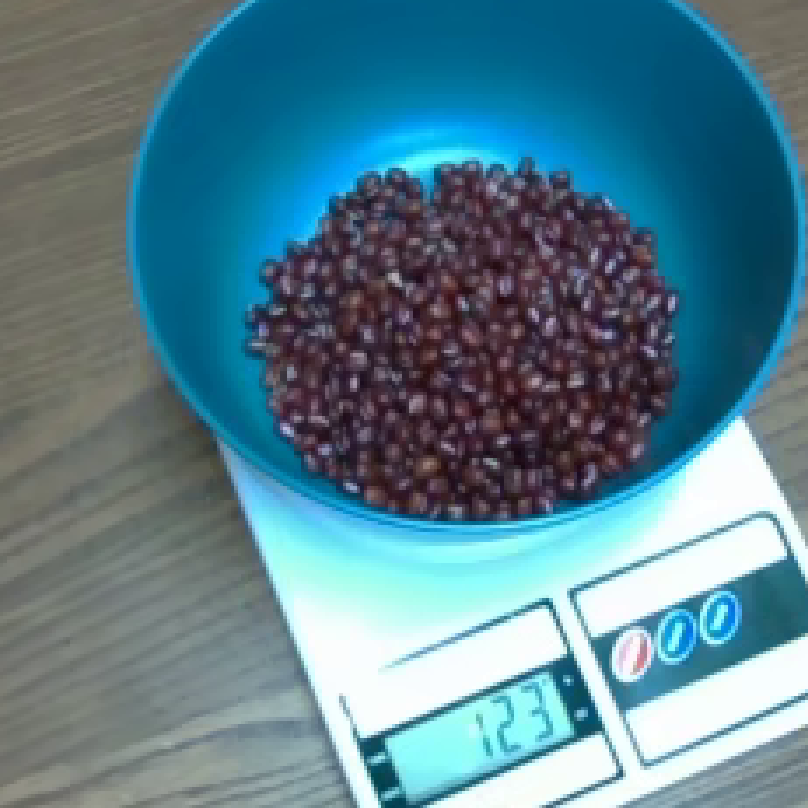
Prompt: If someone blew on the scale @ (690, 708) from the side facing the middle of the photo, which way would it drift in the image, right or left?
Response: right

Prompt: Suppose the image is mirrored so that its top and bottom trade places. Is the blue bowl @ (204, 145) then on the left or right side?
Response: left

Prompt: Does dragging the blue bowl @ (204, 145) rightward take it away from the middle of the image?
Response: no

